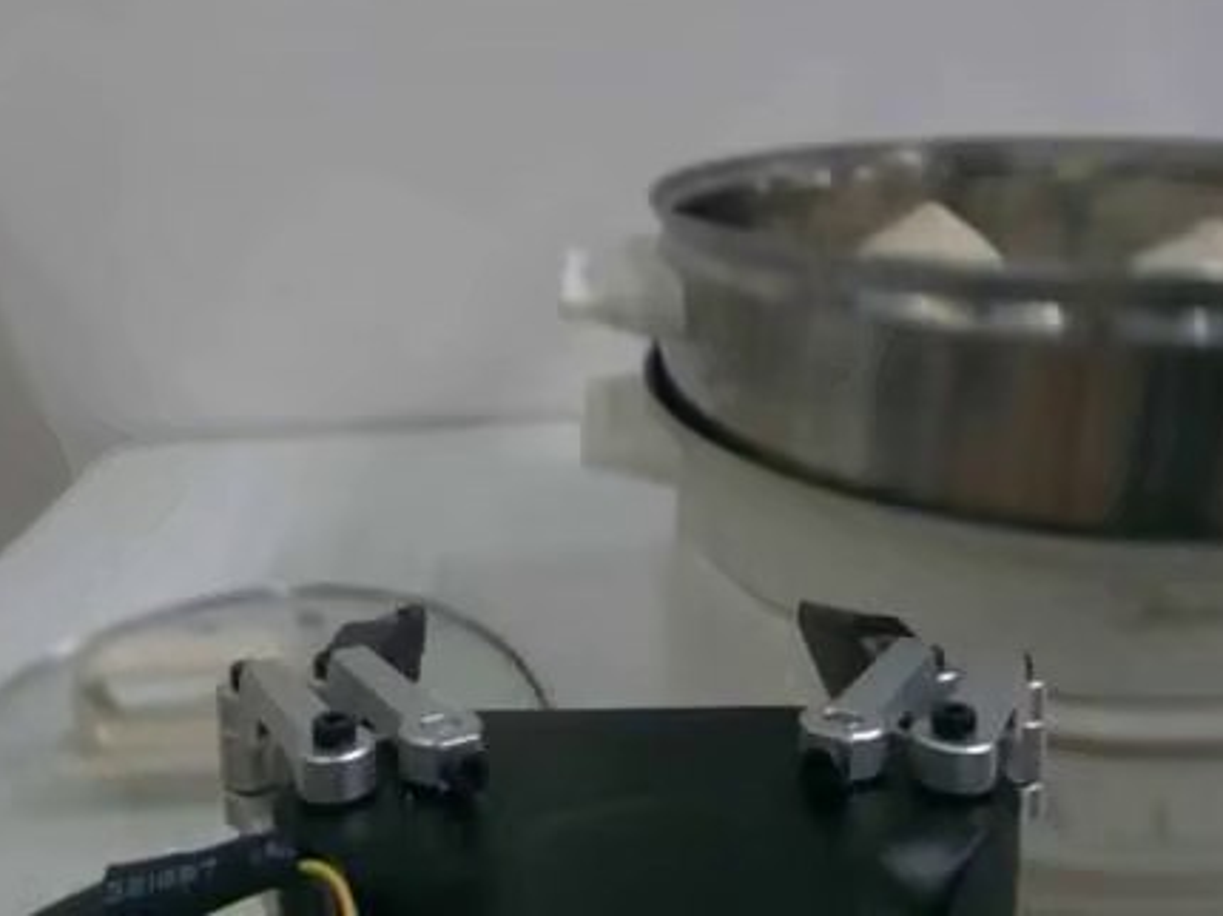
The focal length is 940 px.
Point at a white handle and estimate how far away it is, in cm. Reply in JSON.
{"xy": [624, 291], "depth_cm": 33.4}
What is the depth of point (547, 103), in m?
0.650
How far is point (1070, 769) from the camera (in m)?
0.272
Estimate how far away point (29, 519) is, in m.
0.746
